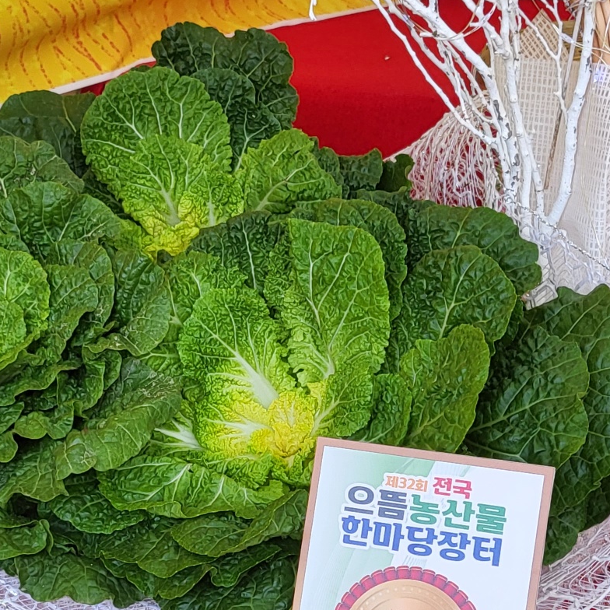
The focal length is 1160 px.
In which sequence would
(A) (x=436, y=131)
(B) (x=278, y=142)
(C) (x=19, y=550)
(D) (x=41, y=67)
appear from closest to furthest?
(C) (x=19, y=550), (B) (x=278, y=142), (A) (x=436, y=131), (D) (x=41, y=67)

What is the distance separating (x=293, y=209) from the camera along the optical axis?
0.92 m

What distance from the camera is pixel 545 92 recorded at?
1089 millimetres

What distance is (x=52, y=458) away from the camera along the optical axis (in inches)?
31.7

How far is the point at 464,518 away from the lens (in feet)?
2.43

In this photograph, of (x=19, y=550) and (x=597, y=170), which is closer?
(x=19, y=550)

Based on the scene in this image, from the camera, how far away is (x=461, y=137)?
3.88 ft

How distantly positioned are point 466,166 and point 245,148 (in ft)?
0.78

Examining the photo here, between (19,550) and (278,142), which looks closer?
(19,550)

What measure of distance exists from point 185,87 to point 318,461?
400mm

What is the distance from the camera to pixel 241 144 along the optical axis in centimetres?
108

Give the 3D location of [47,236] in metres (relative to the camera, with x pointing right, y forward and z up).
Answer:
(-0.20, 0.90, 0.05)

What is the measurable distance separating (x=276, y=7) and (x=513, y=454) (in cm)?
136

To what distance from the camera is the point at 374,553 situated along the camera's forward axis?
75 centimetres

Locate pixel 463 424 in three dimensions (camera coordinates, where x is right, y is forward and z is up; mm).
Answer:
(106, 788, -81)

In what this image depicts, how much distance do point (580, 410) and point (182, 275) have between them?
0.31 m

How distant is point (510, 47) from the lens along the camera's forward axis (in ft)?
2.98

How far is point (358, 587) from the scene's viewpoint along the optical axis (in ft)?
2.44

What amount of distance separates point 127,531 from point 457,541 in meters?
0.25

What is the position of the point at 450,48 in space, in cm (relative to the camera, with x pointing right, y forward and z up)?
(11, 94, 20)

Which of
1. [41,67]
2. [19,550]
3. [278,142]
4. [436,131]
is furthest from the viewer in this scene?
[41,67]

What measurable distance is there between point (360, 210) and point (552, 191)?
236 millimetres

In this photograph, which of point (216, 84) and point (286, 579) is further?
point (216, 84)
